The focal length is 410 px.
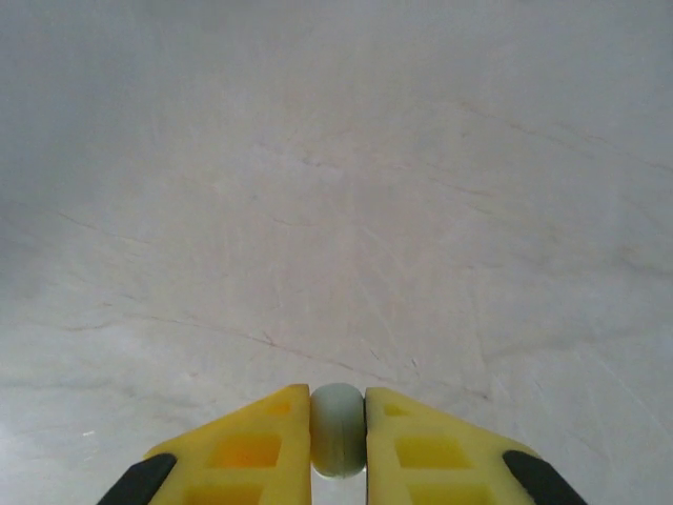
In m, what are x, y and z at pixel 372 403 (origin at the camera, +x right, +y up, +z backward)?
(0.008, -0.029, -0.080)

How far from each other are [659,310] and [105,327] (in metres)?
0.242

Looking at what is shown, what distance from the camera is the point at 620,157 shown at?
0.549 ft

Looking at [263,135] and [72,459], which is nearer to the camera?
[263,135]

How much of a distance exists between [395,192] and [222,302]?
0.089 metres

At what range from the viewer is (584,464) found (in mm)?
182

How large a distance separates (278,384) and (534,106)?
160mm

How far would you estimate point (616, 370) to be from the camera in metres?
0.177

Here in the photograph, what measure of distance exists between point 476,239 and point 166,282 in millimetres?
136

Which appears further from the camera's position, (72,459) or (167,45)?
(72,459)

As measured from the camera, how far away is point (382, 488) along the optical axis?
0.182ft

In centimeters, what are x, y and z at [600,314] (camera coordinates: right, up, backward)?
(11.5, -2.6, -17.5)

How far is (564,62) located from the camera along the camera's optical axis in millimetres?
164

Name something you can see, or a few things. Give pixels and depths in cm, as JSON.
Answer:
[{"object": "whitish-mint earbud", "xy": [338, 433], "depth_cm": 7.7}]

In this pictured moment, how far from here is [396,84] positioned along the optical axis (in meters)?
0.168

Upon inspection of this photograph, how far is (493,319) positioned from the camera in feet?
0.581

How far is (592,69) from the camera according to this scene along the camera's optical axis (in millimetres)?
164

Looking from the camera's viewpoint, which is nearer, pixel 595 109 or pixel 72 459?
pixel 595 109
